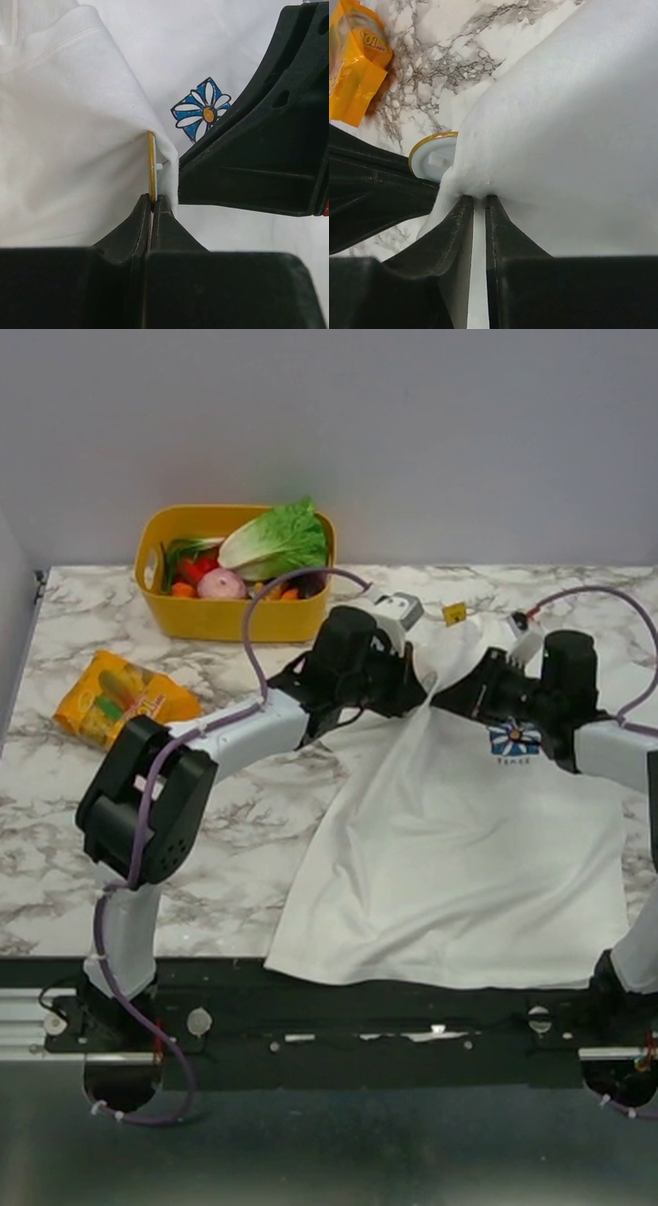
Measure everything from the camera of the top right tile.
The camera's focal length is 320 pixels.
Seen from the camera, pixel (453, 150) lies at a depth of 14.0 cm.
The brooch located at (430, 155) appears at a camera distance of 13.5 cm.
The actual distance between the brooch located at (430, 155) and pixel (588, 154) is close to 9.5 cm.
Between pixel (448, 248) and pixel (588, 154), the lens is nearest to pixel (448, 248).
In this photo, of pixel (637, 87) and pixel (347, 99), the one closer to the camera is pixel (637, 87).
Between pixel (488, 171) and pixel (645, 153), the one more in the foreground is pixel (488, 171).
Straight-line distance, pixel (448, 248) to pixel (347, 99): 45.6 cm.
